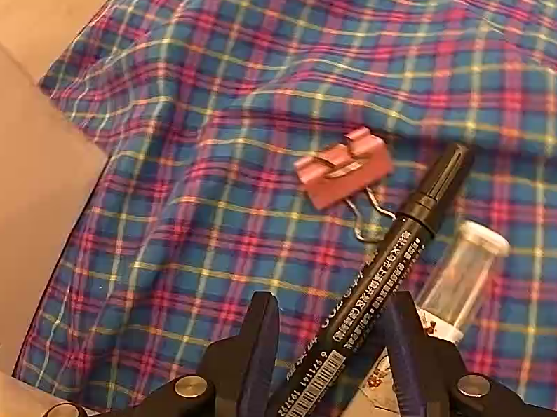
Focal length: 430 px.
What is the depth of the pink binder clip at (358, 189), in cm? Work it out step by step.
Actual size ≈ 2.8 cm
Edge pixels: (321, 210), (389, 172)
Apparent size = √((389 − 321)² + (210 − 172)²) = 78 px
Distance from the camera = focal length × actual size ÷ apparent size = 430 × 2.8 ÷ 78 = 15.4 cm
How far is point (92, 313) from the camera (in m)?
0.155
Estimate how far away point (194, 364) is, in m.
0.140
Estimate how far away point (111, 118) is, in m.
0.195
